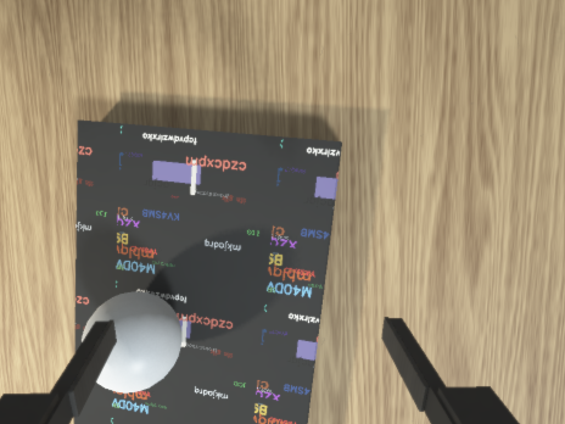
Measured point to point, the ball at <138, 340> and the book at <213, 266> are 6.3 cm apart.
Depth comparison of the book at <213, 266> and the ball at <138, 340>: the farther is the book.
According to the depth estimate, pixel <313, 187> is 22.1 cm from the camera.
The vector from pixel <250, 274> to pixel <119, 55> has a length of 16.9 cm.
